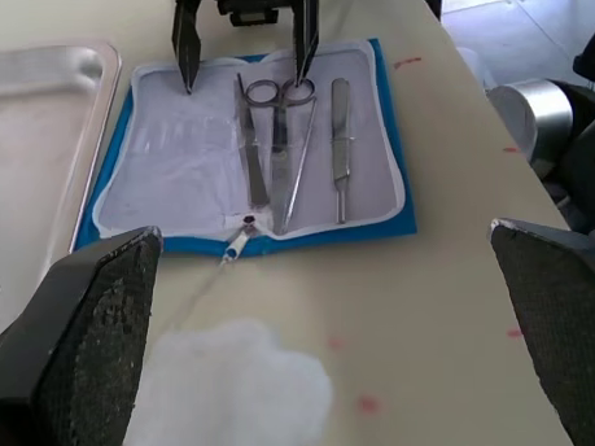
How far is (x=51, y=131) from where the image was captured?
352 mm

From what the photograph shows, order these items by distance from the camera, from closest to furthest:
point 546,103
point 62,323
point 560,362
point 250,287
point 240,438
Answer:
point 62,323 < point 560,362 < point 240,438 < point 250,287 < point 546,103

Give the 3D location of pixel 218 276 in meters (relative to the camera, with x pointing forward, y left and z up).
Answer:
(0.266, 0.041, -0.028)

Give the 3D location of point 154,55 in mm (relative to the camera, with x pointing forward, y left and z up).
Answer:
(384, 110, 130)

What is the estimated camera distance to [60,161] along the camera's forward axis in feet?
1.095

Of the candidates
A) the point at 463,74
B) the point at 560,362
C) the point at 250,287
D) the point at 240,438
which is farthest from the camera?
the point at 463,74

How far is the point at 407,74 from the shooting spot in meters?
0.338

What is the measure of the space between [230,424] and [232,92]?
0.693 ft

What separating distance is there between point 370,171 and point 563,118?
0.752ft

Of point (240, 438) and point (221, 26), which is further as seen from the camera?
point (221, 26)

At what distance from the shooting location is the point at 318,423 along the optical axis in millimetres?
214

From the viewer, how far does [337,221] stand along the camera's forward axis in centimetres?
27.1

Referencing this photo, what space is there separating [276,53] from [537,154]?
0.237m

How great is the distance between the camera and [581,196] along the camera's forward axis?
0.406m

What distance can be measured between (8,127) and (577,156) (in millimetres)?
435

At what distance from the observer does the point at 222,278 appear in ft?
0.871

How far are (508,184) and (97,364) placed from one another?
25.8 cm

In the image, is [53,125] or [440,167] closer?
[440,167]

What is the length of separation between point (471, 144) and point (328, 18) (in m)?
0.160

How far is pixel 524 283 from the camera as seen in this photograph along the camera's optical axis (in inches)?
3.68

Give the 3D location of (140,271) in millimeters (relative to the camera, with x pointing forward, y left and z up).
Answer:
(91, 28, -9)

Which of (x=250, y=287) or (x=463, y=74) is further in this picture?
(x=463, y=74)

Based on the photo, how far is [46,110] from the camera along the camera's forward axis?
1.197ft
